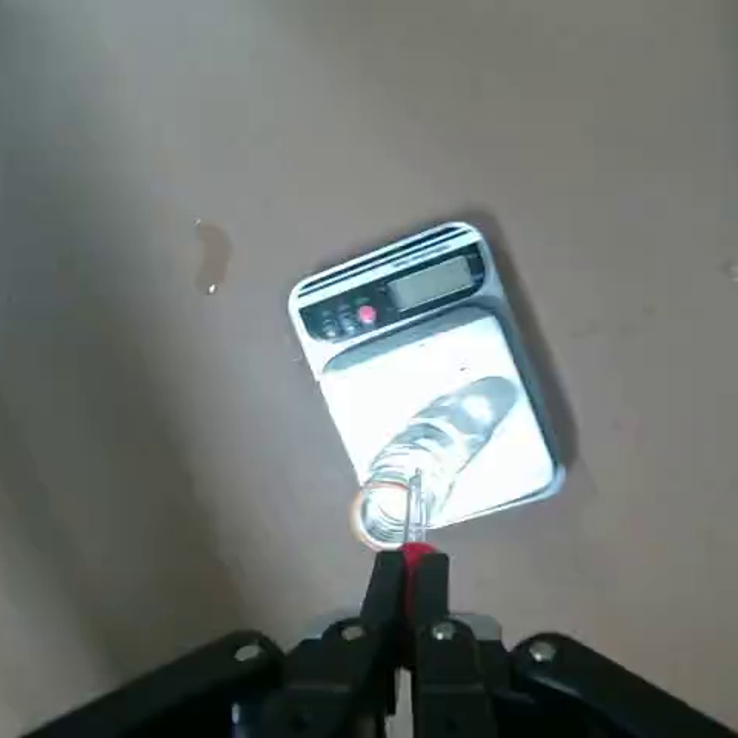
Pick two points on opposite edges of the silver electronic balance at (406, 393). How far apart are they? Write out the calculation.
Real size ≈ 14.1 cm
Opposite edges: (334, 421), (521, 350)
Apparent size = √((521 − 334)² + (421 − 350)²) = 200 px
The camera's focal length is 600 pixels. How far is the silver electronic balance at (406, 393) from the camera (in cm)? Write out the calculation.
Distance from the camera = focal length × real size / apparent size = 600 × 14.1 / 200 = 42.3 cm
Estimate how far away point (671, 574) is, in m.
0.447
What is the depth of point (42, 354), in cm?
49.2
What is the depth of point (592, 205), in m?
0.399
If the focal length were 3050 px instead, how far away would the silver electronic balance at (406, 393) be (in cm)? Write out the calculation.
Distance from the camera = focal length × real size / apparent size = 3050 × 14.1 / 200 = 215.0 cm
